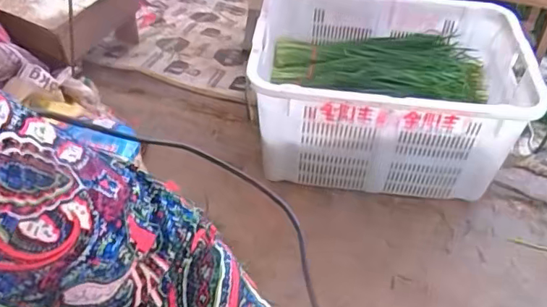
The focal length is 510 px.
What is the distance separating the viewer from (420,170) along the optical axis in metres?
1.24

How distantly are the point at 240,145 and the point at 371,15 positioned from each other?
0.53 meters

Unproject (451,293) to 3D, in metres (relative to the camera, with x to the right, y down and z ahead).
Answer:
(0.390, 0.307, 1.107)

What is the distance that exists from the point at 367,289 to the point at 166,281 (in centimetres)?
85.5

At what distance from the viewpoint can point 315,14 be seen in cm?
143.9

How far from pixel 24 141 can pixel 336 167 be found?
1088mm

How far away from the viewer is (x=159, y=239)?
0.32 meters

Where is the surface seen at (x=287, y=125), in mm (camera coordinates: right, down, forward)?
(34, -66, 1206)

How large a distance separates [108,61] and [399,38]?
95.2 centimetres

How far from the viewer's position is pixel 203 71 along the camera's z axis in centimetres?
170.6

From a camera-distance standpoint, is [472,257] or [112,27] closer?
[472,257]

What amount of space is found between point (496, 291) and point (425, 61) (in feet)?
1.96

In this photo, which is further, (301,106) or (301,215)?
(301,215)

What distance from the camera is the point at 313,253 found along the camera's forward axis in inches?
46.20

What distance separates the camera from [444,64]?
1.30 metres

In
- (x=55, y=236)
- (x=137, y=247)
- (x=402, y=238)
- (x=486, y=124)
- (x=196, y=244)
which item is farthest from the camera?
(x=402, y=238)

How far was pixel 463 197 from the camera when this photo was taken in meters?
1.30

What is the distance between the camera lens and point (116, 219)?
28.0 centimetres

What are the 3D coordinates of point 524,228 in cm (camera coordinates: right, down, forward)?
(63.6, 18.9, 127.2)

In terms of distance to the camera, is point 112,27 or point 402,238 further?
point 112,27

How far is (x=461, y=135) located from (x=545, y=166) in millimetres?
453

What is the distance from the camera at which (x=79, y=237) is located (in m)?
0.26

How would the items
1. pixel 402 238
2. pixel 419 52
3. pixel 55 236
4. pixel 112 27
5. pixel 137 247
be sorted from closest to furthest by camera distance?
1. pixel 55 236
2. pixel 137 247
3. pixel 402 238
4. pixel 419 52
5. pixel 112 27
